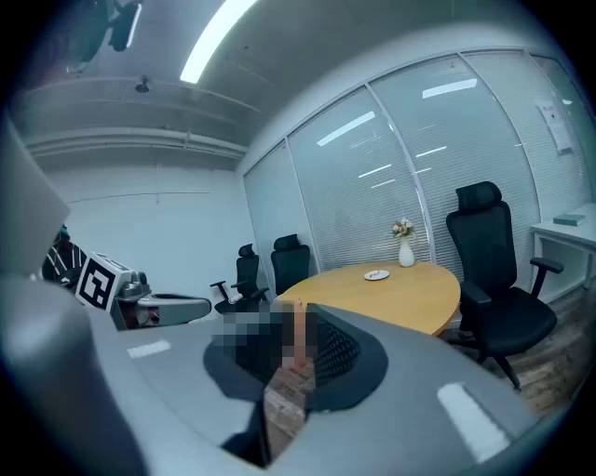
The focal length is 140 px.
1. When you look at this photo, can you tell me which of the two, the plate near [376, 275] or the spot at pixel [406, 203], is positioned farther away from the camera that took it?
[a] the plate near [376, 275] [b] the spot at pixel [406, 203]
b
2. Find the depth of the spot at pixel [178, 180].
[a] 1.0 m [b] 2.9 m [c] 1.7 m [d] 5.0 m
c
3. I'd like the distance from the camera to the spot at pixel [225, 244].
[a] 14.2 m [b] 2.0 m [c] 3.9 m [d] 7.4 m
b
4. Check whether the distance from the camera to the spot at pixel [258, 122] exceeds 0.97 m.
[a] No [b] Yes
b
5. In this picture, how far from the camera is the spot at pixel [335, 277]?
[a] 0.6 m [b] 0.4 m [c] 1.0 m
c
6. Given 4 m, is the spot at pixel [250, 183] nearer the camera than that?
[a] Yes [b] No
a
